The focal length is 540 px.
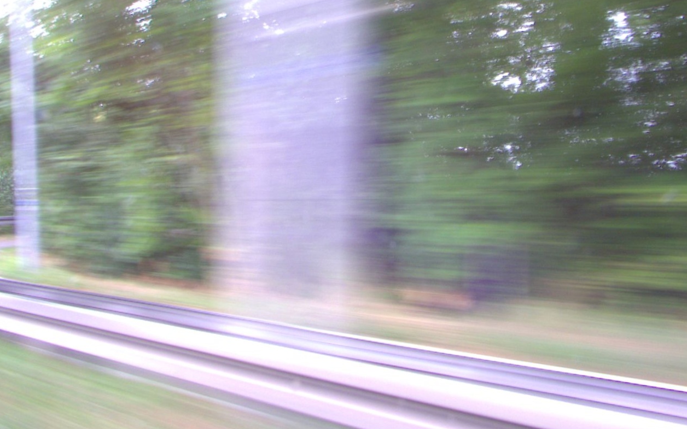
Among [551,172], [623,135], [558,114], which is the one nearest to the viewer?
[623,135]

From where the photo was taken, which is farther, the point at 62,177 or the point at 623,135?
the point at 62,177

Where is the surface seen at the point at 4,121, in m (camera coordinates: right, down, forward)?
(-8.19, -2.20, 13.48)

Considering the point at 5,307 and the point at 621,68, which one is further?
the point at 621,68

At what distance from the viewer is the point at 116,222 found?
1132cm

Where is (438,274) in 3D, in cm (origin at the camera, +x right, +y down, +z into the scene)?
(116, 69, 647)

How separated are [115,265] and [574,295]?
8.98m

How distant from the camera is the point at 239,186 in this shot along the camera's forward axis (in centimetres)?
788

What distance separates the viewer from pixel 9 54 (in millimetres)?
13501

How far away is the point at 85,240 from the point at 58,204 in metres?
0.96

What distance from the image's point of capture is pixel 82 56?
8.19m

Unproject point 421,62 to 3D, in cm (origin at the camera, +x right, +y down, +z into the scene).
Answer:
(92, -169, 612)

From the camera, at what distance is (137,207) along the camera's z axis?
10696 mm

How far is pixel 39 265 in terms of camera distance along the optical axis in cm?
1175

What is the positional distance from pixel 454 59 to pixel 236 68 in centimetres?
312

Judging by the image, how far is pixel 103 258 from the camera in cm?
1117

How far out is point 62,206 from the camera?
12.3 meters

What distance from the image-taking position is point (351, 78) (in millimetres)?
9461

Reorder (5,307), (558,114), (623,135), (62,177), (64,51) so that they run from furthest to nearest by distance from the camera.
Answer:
(62,177) > (558,114) > (64,51) > (623,135) > (5,307)

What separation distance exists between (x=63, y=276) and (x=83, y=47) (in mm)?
4276

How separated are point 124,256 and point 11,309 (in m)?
5.86

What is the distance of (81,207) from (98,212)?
0.48 m

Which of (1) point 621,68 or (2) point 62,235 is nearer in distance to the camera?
(1) point 621,68
